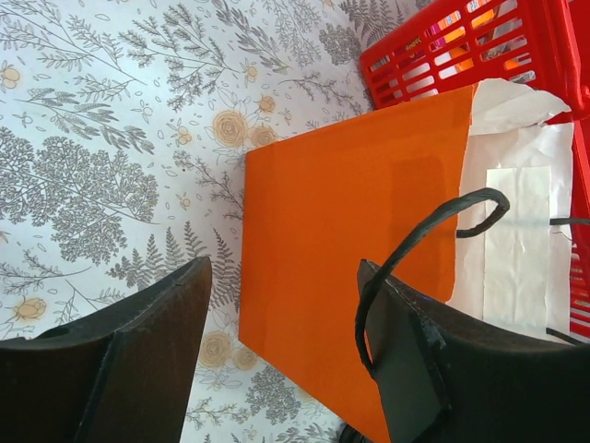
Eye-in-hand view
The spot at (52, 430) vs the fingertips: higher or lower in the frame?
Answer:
lower
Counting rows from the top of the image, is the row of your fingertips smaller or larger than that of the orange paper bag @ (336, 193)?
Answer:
larger
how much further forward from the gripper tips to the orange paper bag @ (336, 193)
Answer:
0.100 meters
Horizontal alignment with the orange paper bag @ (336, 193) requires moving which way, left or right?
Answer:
right
